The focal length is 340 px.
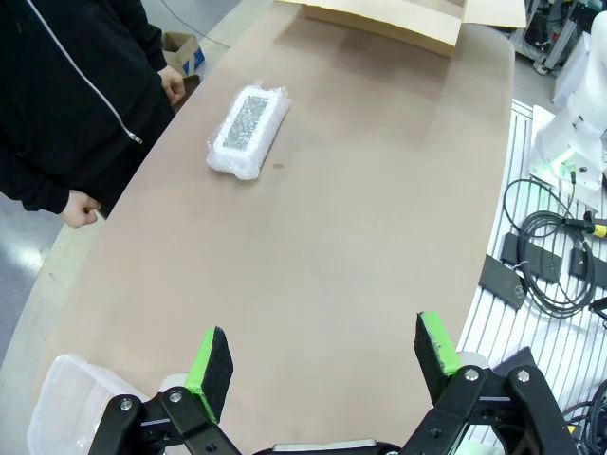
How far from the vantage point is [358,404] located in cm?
41.6

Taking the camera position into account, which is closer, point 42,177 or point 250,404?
point 250,404

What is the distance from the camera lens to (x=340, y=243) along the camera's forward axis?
0.496 metres

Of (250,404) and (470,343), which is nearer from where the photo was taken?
(250,404)

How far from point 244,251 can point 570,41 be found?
2294 mm

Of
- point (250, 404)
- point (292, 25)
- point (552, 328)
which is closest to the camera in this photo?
point (250, 404)

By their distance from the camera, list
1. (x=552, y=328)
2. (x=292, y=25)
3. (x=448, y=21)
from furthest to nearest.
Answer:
1. (x=292, y=25)
2. (x=552, y=328)
3. (x=448, y=21)

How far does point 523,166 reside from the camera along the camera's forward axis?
682mm

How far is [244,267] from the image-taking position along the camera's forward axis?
492 mm

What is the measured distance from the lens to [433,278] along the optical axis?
0.468 meters

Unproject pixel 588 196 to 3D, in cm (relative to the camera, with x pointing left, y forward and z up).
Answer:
(-69.0, 61.7, 8.3)

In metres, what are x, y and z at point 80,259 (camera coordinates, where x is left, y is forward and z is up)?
(1.124, 1.480, -0.143)

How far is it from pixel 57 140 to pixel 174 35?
1.600 metres

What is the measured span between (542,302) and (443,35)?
20.85 inches

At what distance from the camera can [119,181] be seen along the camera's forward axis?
27.79 inches

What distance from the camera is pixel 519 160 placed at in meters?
0.687

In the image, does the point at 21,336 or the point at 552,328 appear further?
the point at 21,336

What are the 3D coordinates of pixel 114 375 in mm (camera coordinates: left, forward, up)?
(273, 414, -210)

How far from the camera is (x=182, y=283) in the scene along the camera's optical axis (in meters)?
0.489

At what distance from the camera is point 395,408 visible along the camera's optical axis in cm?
41.0

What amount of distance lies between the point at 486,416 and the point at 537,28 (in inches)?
95.47

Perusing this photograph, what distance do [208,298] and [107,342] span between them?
189 mm

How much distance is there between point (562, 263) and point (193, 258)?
0.734 m
